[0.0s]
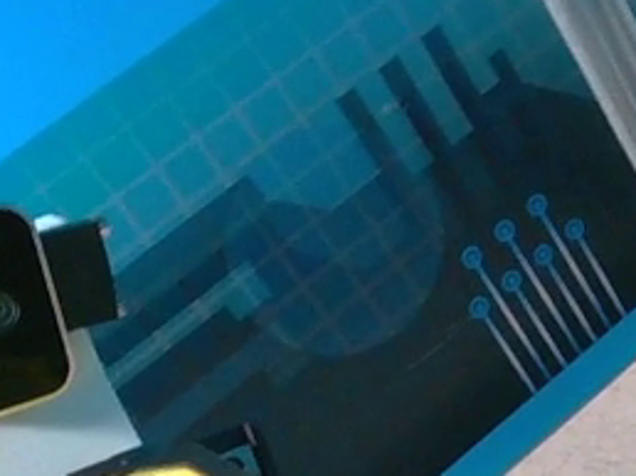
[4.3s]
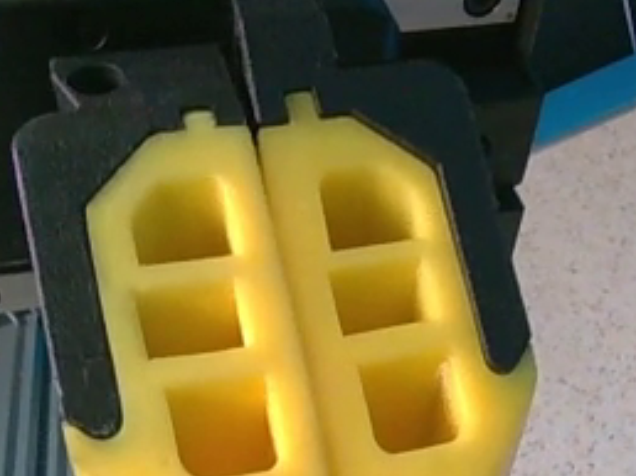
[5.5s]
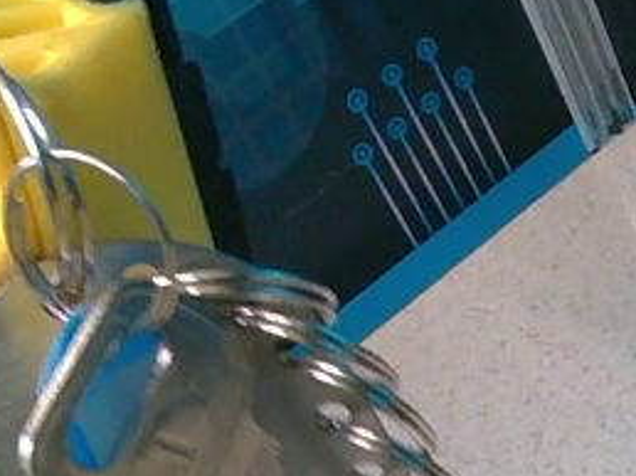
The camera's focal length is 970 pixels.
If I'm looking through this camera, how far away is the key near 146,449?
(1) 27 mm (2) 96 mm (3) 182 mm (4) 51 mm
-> 2
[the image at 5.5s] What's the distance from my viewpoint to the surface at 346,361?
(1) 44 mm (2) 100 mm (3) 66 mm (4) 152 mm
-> 2
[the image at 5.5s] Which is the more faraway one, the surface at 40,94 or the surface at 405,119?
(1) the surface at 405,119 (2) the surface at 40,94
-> 1
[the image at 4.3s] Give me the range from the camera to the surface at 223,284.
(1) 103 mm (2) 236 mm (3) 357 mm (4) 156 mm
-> 1
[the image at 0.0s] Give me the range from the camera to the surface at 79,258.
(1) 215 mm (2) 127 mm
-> 1
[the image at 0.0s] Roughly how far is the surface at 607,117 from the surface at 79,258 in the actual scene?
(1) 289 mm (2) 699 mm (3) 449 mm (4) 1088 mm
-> 2
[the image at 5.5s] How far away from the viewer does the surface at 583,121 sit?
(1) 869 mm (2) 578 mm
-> 1
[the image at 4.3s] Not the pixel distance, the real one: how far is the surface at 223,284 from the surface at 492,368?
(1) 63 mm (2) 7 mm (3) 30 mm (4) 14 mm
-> 3
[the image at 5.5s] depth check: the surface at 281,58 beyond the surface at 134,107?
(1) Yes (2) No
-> 1
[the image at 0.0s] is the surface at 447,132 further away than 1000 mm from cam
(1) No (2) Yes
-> 1
